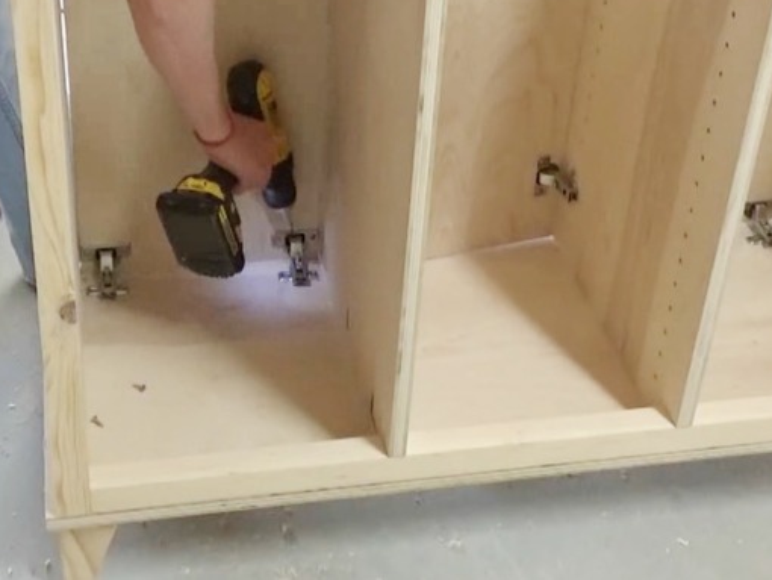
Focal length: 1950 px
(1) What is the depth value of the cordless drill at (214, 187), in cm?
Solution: approximately 196.4 cm
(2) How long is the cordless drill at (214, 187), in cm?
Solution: approximately 21.4 cm
